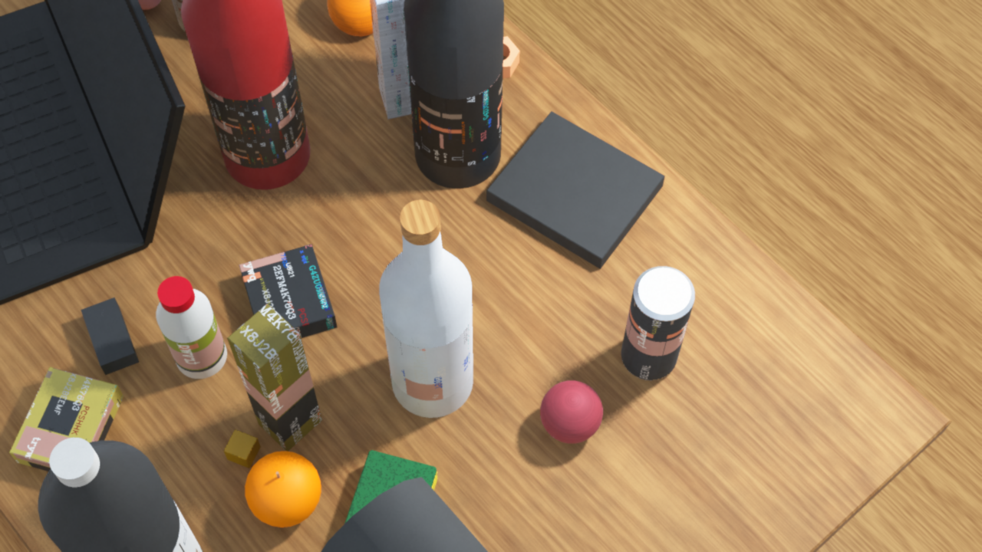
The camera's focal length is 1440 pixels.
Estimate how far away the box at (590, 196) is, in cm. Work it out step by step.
Real span ≈ 13.8 cm
Edges: (517, 153), (634, 223)
Span in pixels = sqrt((634 - 517)^2 + (223 - 153)^2) = 136 px
Depth = focal length * real span / span in pixels = 1440 * 13.8 / 136 = 146.1 cm
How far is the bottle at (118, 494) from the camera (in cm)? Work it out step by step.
Real span ≈ 9.2 cm
Edges: (39, 494), (169, 494)
Span in pixels = 169 - 39 = 130 px
Depth = focal length * real span / span in pixels = 1440 * 9.2 / 130 = 101.9 cm
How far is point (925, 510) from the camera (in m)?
2.140
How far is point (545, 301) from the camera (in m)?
1.381
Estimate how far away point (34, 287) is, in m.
1.374
